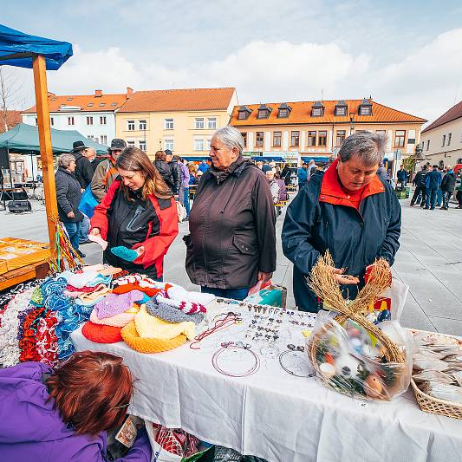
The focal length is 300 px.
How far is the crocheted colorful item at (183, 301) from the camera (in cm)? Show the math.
Endpoints: (157, 293), (207, 311)
Physical size ~ 30.5 cm
Size in the image = sqrt((207 - 157)**2 + (311 - 293)**2) = 53 px
Depth = focal length * physical size / size in the image = 300 * 30.5 / 53 = 172.6 cm
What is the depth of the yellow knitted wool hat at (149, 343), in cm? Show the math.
Endpoints: (121, 329), (182, 345)
Physical size ~ 30.5 cm
Size in the image = sqrt((182 - 121)**2 + (345 - 329)**2) = 63 px
Depth = focal length * physical size / size in the image = 300 * 30.5 / 63 = 145.2 cm
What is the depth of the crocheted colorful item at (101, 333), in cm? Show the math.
Endpoints: (81, 329), (122, 338)
Physical size ~ 22.5 cm
Size in the image = sqrt((122 - 81)**2 + (338 - 329)**2) = 42 px
Depth = focal length * physical size / size in the image = 300 * 22.5 / 42 = 160.7 cm
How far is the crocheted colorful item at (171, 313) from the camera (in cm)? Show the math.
Endpoints: (145, 306), (202, 320)
Physical size ~ 32.5 cm
Size in the image = sqrt((202 - 145)**2 + (320 - 306)**2) = 59 px
Depth = focal length * physical size / size in the image = 300 * 32.5 / 59 = 165.3 cm
